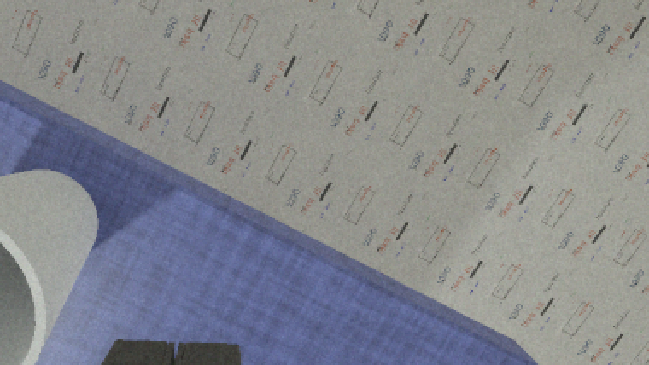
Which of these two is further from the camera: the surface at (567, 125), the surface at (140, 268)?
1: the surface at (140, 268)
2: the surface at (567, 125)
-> 2
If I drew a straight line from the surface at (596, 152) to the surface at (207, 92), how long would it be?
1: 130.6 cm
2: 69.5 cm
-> 2
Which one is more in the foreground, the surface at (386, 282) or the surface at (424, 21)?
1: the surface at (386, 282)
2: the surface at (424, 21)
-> 1
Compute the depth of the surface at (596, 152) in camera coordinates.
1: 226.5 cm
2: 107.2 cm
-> 2
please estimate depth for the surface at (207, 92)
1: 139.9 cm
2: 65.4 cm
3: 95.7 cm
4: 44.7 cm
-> 3
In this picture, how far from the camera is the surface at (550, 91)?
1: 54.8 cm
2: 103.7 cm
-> 2
